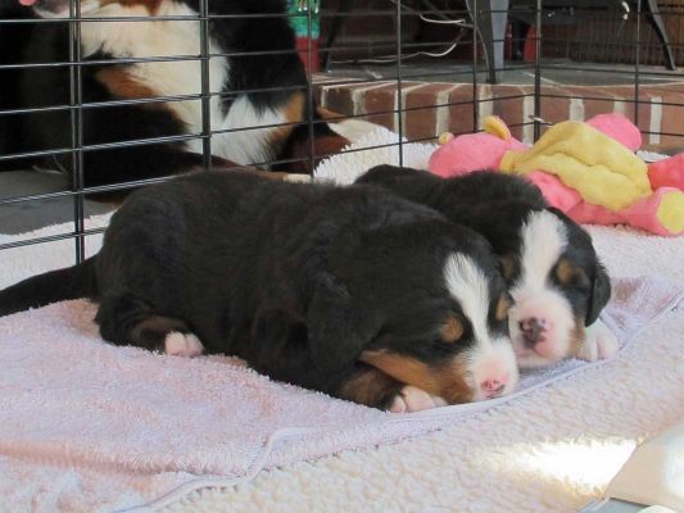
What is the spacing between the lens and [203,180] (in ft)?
6.24

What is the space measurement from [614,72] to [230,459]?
151 inches

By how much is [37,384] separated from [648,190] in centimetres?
170

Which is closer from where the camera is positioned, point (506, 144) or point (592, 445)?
point (592, 445)

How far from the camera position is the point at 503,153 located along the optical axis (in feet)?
9.19

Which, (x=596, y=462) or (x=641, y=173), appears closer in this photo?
(x=596, y=462)

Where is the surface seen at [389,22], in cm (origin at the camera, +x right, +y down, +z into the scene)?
(26, -127, 563)

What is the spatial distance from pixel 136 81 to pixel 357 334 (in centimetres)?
173

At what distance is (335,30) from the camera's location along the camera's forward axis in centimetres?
523

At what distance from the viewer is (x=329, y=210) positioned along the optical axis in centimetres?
160

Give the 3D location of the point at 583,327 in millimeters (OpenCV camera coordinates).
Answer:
(379, 112, 1637)

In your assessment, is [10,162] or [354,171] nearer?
[354,171]

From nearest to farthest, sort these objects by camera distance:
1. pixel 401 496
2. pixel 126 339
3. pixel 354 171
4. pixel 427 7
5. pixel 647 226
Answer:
pixel 401 496 → pixel 126 339 → pixel 647 226 → pixel 354 171 → pixel 427 7

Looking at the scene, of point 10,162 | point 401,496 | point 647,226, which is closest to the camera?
point 401,496

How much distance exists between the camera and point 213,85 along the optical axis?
118 inches

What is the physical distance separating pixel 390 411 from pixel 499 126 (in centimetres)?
168

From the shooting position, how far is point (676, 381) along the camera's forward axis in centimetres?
158

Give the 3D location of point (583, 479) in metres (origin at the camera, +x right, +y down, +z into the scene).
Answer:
(0.29, 0.26, 1.23)

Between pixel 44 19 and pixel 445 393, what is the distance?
1406 mm

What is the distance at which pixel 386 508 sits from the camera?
1160 mm

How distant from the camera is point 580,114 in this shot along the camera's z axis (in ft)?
13.0

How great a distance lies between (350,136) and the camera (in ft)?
11.1

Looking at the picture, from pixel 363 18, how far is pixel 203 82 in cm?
319
